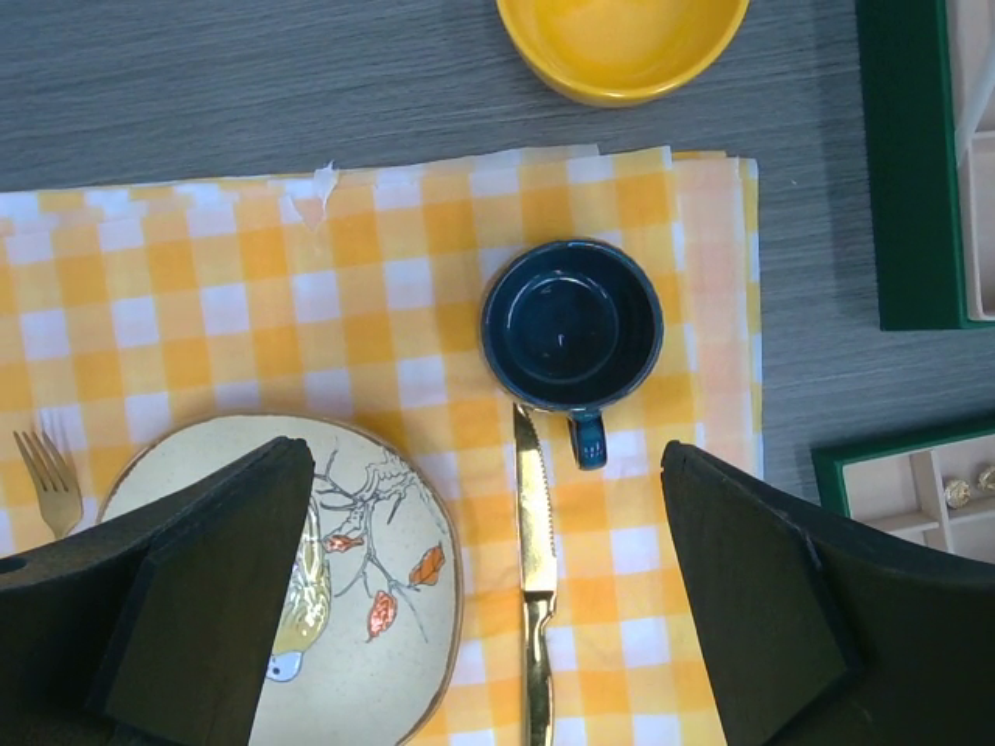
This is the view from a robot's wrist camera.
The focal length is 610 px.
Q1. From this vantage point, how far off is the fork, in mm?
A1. 333

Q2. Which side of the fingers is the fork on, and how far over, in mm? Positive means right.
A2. -238

